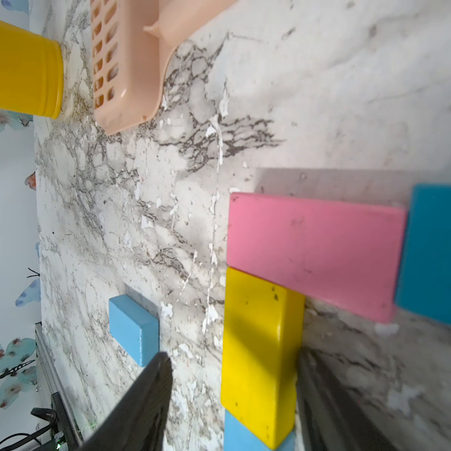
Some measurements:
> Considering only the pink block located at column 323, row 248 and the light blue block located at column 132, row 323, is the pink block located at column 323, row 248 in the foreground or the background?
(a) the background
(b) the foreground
(b) the foreground
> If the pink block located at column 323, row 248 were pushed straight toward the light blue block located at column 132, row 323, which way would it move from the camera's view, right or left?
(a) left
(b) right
(a) left
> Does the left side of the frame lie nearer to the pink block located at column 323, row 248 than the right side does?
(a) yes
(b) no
(b) no
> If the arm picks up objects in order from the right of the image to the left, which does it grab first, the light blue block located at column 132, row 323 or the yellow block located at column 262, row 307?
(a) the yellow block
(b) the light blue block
(a) the yellow block
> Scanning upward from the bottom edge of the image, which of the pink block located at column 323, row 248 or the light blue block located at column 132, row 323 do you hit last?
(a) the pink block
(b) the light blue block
(a) the pink block
